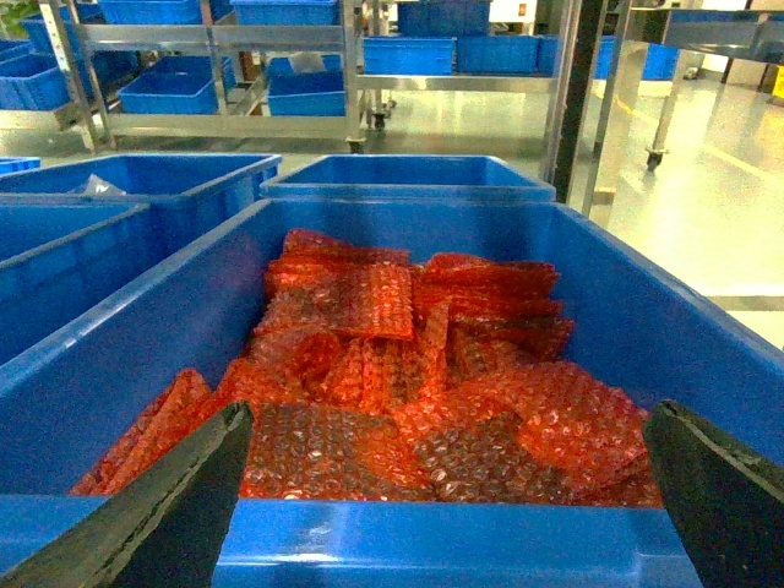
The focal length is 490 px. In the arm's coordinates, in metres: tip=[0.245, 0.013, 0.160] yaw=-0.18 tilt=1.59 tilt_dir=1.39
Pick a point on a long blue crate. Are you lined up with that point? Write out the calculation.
Long blue crate: pixel (736, 368)
Going straight down, the gripper lands at: (435, 553)
Error right in the image ≈ 0.151 m
Error up in the image ≈ 0.117 m
Image right, in the arm's axes = (cos(yaw), sin(yaw)) = (cos(-0.18), sin(-0.18)) = (0.984, -0.179)
Image up, in the arm's axes = (-sin(yaw), cos(yaw)) = (0.179, 0.984)
Move = error right × image right + error up × image up = 0.151 × (0.984, -0.179) + 0.117 × (0.179, 0.984) = (0.170, 0.088) m
New position = tip + move = (0.245, 0.013) + (0.170, 0.088) = (0.415, 0.101) m
Length of the move = √(0.170² + 0.088²) = 0.191 m
Lined up (within 0.02 m)? 0.191 ≥ 0.02, so no
